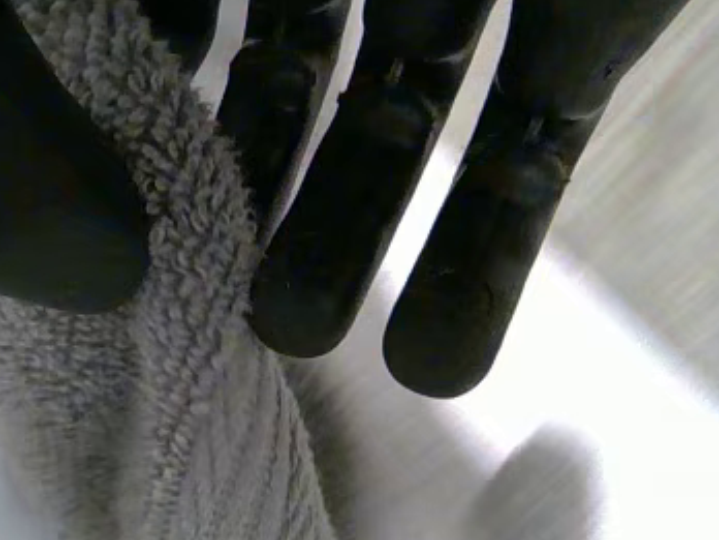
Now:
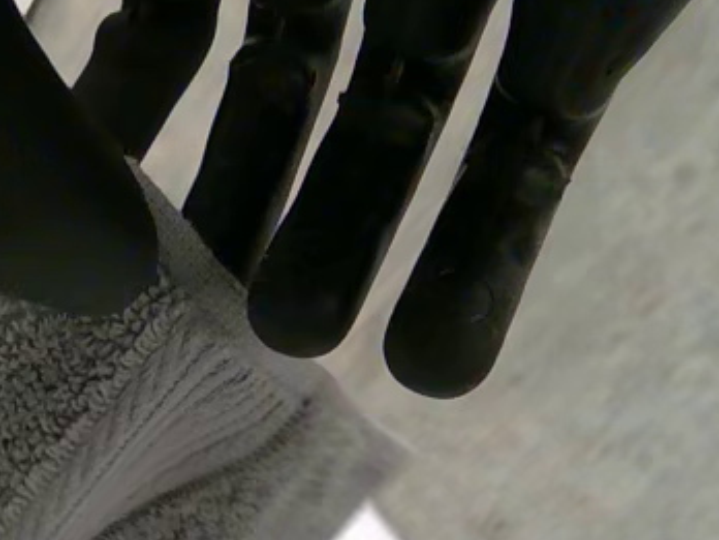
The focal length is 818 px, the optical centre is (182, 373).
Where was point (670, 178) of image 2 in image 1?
out of view
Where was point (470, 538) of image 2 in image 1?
out of view
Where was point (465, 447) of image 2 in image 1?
out of view
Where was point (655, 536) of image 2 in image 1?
out of view
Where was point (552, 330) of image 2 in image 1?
out of view
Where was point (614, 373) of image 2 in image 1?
out of view
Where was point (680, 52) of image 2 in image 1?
out of view
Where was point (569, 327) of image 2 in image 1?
out of view
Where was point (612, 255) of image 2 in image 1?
out of view
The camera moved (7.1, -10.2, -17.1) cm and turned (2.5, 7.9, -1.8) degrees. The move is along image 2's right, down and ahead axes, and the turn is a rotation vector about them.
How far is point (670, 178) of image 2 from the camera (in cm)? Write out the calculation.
In image 1: out of view, so can't triangulate
Depth by eye ≈ 57.9 cm
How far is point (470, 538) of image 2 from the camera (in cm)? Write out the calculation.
In image 1: out of view, so can't triangulate
Depth by eye ≈ 67.3 cm
